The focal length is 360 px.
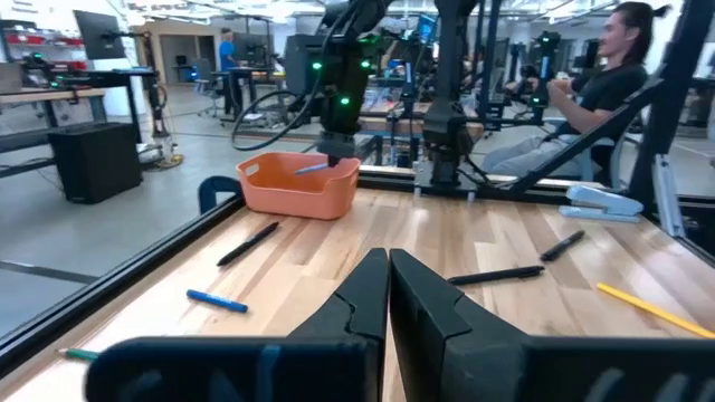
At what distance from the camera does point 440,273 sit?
0.468m

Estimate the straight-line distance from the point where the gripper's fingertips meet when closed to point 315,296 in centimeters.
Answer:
32.4

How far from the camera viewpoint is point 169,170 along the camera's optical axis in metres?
3.764

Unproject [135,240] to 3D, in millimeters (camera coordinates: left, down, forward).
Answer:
(1445, 235, 2316)

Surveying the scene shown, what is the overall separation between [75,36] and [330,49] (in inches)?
170.33

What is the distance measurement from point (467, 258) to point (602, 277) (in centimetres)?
16.9

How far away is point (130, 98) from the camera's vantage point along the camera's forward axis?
11.783 feet

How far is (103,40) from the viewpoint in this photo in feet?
11.427

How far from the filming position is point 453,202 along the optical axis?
70.8 cm

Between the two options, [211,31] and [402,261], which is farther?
[211,31]

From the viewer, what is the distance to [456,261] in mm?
494

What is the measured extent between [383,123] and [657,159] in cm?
121.5

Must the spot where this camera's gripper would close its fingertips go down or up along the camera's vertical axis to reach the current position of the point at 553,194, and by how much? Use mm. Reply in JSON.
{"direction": "up", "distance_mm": 37}

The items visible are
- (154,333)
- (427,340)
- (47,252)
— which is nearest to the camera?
(427,340)

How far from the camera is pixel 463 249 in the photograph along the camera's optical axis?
1.734 ft

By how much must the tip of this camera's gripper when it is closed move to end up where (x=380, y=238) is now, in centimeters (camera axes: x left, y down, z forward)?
(-2.1, 3.3, 44.6)

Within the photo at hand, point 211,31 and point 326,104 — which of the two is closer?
point 326,104

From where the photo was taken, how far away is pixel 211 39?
185.33 inches

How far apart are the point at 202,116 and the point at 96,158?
2686 millimetres

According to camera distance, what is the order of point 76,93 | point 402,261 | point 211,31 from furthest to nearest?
point 211,31
point 76,93
point 402,261

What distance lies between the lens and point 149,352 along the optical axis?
3.4 cm

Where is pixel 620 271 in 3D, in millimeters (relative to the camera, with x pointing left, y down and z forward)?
(-345, 90, 474)

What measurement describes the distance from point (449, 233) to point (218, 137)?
5.129 metres

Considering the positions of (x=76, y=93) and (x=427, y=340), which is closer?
(x=427, y=340)

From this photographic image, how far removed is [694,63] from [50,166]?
4.589m

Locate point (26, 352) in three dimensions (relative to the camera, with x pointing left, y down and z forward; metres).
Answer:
(0.300, 0.133, 0.323)

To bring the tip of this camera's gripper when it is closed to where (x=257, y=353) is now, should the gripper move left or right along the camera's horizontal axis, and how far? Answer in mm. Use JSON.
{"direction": "left", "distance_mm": 20}
